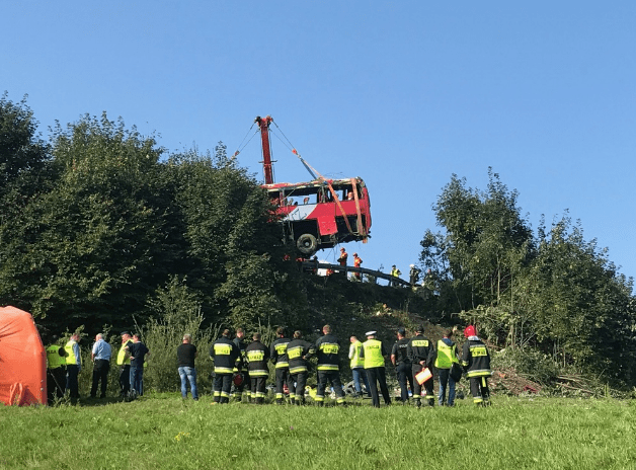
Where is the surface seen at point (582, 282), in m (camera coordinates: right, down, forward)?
(12.82, 2.28, 38.25)

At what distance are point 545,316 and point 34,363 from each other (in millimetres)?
26202

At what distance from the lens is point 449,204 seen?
45.1m

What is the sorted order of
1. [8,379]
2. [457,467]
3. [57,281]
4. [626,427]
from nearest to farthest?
[457,467] < [626,427] < [8,379] < [57,281]

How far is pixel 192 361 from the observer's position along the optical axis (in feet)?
62.1

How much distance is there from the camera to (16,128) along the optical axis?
1400 inches

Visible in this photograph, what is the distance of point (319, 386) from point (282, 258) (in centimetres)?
1931

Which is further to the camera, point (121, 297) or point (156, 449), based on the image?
point (121, 297)

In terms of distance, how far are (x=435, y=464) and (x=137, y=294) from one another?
937 inches

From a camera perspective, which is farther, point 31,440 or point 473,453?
point 31,440

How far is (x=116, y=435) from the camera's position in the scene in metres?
13.6

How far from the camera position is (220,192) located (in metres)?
36.4

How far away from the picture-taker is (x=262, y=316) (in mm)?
32562

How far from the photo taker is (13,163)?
35.1m

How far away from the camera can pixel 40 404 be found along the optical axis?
17.7m

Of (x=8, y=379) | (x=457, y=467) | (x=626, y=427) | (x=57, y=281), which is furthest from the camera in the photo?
(x=57, y=281)

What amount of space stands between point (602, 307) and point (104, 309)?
22.4 m

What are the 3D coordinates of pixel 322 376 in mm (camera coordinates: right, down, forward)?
(104, 3223, 18031)

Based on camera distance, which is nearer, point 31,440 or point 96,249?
point 31,440

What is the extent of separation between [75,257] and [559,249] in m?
23.6

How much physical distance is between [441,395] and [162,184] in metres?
22.6

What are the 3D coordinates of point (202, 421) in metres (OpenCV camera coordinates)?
(-2.11, 3.40, 14.40)

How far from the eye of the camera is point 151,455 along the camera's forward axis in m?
12.0
